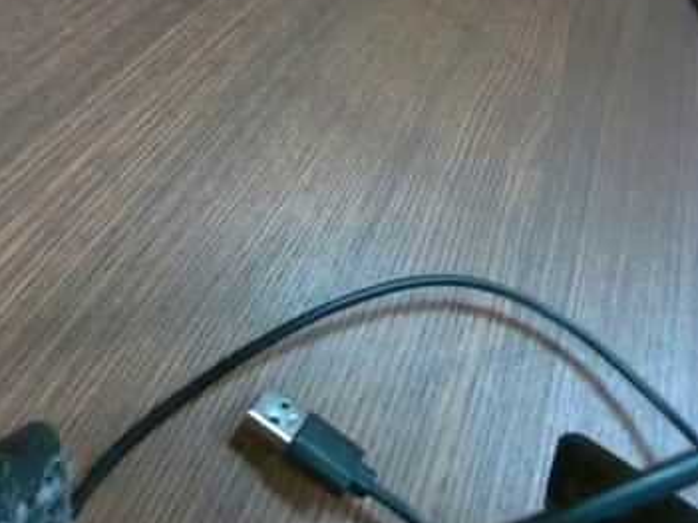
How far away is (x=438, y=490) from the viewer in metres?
0.173

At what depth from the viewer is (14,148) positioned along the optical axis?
6.97 inches

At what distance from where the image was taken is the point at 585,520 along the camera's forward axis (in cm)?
8.0

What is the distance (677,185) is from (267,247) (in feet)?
0.689

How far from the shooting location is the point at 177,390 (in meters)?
0.159

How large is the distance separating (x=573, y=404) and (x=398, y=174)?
9.6cm

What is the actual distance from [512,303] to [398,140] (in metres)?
0.074

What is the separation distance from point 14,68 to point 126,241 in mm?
71

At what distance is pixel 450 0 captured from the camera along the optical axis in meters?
0.318

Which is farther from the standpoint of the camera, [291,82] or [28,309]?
[291,82]

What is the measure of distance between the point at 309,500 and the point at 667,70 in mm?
328

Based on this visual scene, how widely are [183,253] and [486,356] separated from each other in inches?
3.82

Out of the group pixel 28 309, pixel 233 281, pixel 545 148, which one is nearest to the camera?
pixel 28 309

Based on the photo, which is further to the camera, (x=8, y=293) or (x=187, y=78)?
(x=187, y=78)

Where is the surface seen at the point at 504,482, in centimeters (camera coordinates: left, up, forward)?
(-4.2, -6.1, 18.2)

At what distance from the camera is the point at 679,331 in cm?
24.7

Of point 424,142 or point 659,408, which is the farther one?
point 424,142

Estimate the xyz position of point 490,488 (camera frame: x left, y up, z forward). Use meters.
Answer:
(-0.038, -0.061, 0.180)

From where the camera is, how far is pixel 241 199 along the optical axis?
0.199m

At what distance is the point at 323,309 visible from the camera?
18.7 cm

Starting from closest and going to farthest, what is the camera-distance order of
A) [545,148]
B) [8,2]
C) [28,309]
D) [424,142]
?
1. [28,309]
2. [8,2]
3. [424,142]
4. [545,148]

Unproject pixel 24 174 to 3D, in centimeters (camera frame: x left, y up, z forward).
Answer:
(9.1, 2.4, 17.4)

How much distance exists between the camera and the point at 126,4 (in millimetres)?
227
